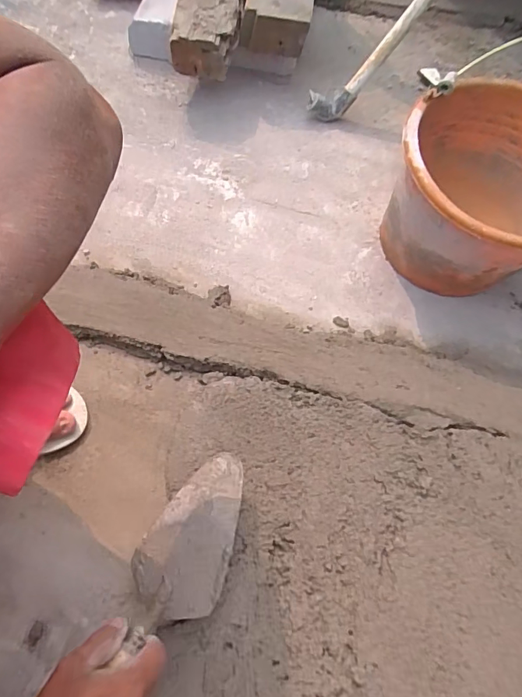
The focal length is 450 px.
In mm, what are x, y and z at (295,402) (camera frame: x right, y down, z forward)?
(36, 62, 574)

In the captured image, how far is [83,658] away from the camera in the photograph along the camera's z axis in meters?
0.348

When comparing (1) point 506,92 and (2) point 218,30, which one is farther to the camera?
(2) point 218,30

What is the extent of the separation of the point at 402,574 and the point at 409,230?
1.351 ft

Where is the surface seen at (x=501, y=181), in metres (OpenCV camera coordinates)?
(0.354, -0.258, 0.704)

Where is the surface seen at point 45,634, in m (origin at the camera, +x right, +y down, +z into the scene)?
(-0.225, 0.289, 0.462)

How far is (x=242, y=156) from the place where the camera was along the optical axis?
0.775 meters

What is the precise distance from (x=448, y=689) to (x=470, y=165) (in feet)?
2.203

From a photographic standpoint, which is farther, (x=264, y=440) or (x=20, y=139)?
(x=264, y=440)

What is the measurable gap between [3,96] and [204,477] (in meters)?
0.396

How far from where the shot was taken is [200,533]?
45.8cm

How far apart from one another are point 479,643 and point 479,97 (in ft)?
2.166

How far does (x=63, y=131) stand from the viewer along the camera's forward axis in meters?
0.177

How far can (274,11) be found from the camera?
0.711m

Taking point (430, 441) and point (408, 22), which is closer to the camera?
point (430, 441)

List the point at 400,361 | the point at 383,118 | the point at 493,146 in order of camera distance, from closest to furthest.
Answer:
the point at 400,361 → the point at 493,146 → the point at 383,118

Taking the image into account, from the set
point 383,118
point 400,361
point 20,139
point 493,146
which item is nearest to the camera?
point 20,139

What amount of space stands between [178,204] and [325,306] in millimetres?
292

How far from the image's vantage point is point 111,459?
21.19 inches

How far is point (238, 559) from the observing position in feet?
1.658

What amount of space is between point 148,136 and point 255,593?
732mm

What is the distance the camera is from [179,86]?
823 millimetres

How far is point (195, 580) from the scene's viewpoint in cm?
44.1
